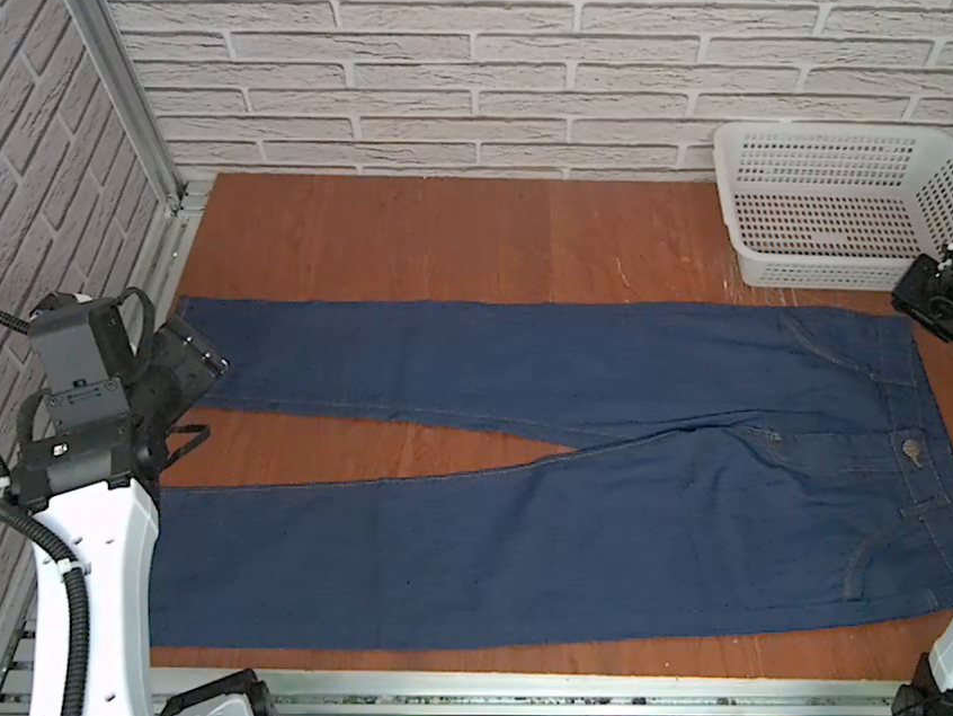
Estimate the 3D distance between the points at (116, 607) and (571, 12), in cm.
85.1
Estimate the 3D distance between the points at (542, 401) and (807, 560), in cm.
34.3
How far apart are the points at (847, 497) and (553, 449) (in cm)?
33.9
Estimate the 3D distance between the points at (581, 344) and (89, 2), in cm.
74.8
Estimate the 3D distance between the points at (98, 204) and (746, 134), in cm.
90.4
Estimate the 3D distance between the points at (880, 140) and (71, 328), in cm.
108.4
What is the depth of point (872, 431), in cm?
98.0
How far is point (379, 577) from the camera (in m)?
0.868
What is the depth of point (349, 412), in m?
0.995
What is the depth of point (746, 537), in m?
0.903
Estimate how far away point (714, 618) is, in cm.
84.8
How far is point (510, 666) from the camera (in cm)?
81.6
